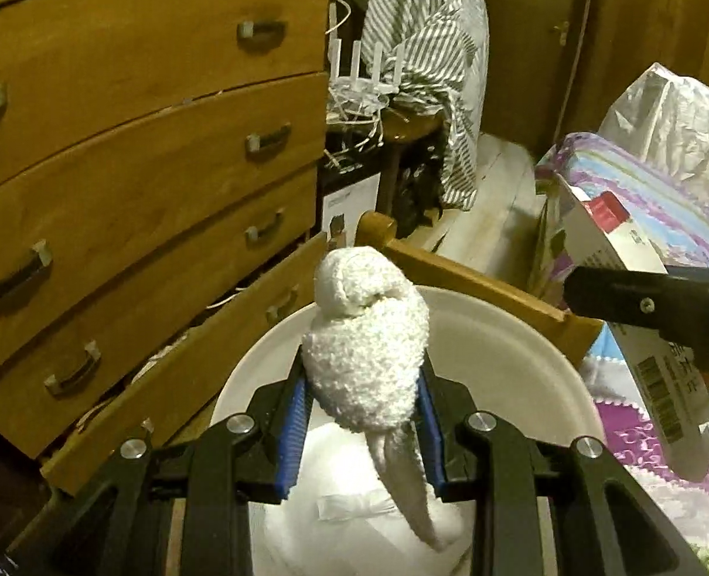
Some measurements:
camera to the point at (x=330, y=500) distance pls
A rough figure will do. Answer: Close to 28 cm.
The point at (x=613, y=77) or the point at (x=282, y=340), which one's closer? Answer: The point at (x=282, y=340) is closer to the camera.
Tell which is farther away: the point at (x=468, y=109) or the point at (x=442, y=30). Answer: The point at (x=468, y=109) is deeper.
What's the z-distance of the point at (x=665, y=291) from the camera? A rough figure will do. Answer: About 7 cm from the camera.
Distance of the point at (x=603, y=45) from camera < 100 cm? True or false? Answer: False.
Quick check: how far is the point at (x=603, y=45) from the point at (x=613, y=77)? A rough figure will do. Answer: About 18 cm, straight-line.
